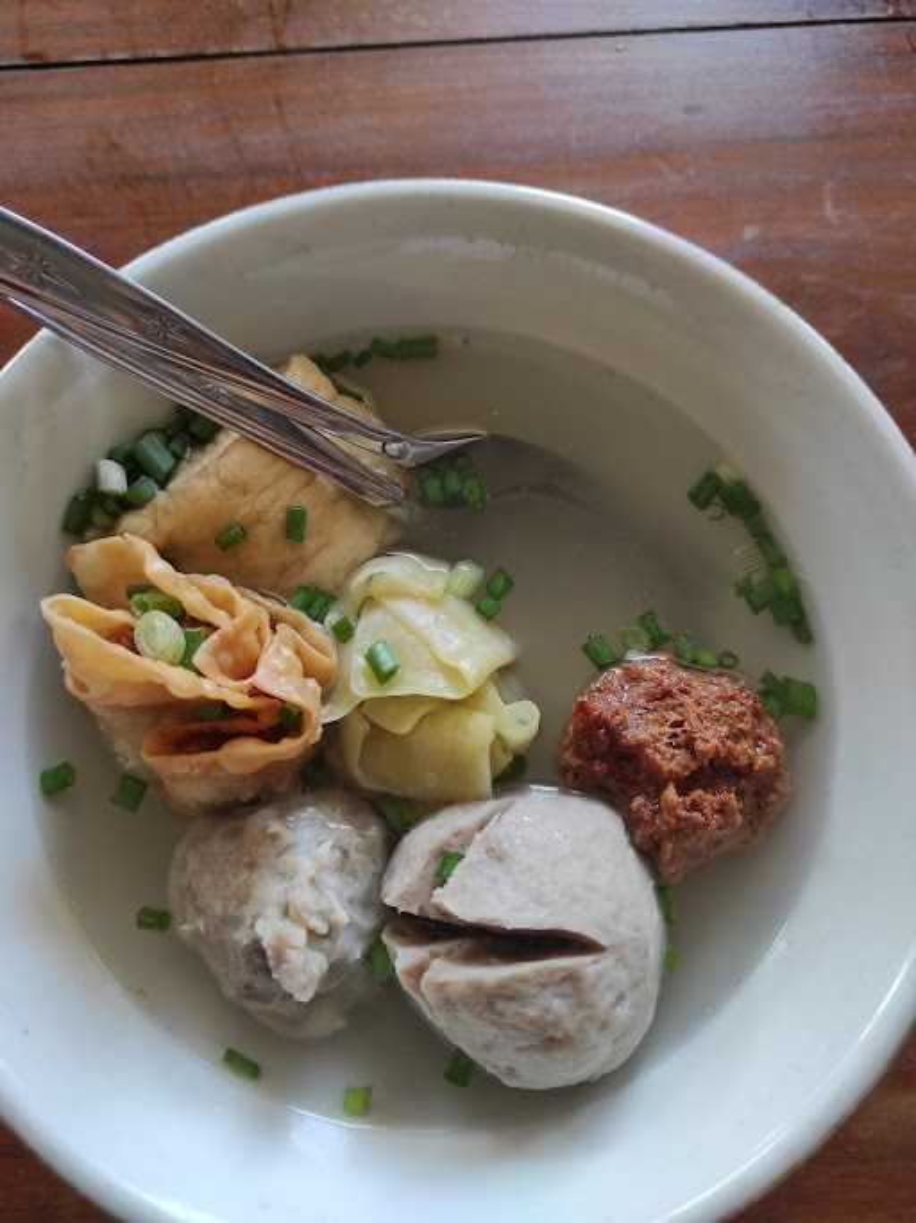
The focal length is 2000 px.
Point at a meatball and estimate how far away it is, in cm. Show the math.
Pixel: (526, 936)
Endpoints: (455, 807), (605, 1071)
Size in pixels = √((605 − 455)² + (1071 − 807)²) = 304 px
Actual size ≈ 5.7 cm
Distance from the camera = focal length × actual size / size in pixels = 2000 × 5.7 / 304 = 37.5 cm
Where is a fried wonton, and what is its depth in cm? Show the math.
Pixel: (206, 696)
Endpoints: (70, 567), (303, 757)
Size in pixels = √((303 − 70)² + (757 − 567)²) = 301 px
Actual size ≈ 5.8 cm
Distance from the camera = focal length × actual size / size in pixels = 2000 × 5.8 / 301 = 38.5 cm
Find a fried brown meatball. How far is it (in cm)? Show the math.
Pixel: (678, 759)
Endpoints: (582, 692), (770, 823)
Size in pixels = √((770 − 582)² + (823 − 692)²) = 229 px
Actual size ≈ 4.5 cm
Distance from the camera = focal length × actual size / size in pixels = 2000 × 4.5 / 229 = 39.3 cm
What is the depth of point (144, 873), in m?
0.410
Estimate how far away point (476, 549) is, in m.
0.431
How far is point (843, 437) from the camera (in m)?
0.378
